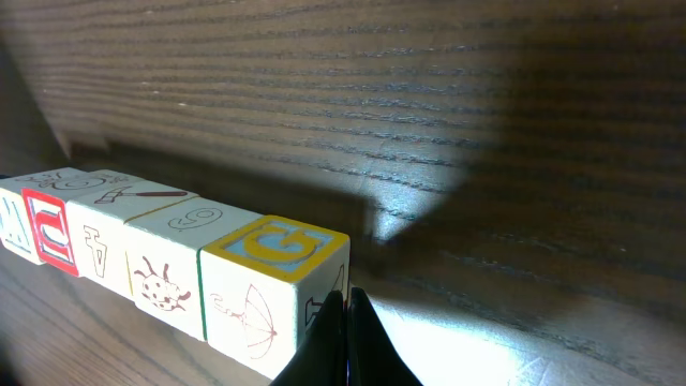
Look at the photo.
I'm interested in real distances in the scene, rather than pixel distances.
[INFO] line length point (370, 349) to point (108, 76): 139 mm
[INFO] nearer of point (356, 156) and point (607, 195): point (607, 195)
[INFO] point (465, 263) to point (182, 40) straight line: 109 mm
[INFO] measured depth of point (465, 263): 87 mm
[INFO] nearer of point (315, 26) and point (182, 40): point (315, 26)
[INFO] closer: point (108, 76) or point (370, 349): point (370, 349)
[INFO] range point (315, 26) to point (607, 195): 77 mm
